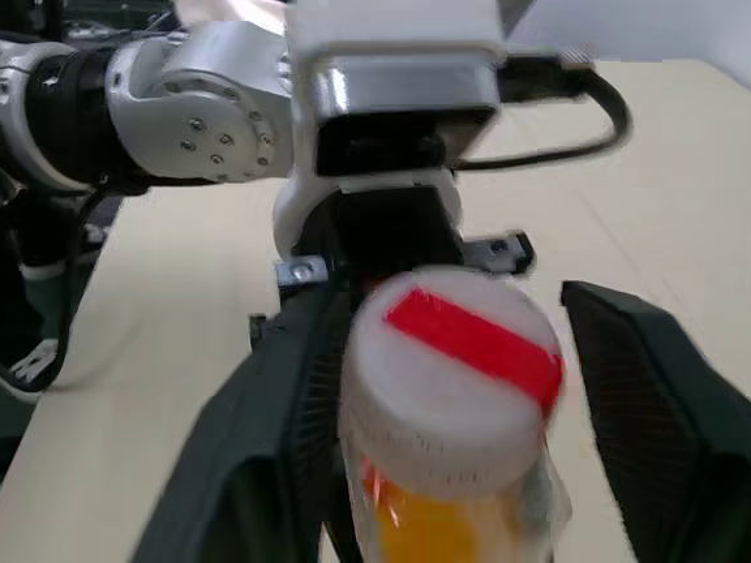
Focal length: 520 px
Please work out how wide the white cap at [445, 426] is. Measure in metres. Roughly 0.034 m.
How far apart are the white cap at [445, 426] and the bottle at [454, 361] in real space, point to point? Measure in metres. It comes to 0.011 m.
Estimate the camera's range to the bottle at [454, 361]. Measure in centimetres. Approximately 8.5 cm.
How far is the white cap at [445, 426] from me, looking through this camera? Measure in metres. Somewhere near 0.078 m.
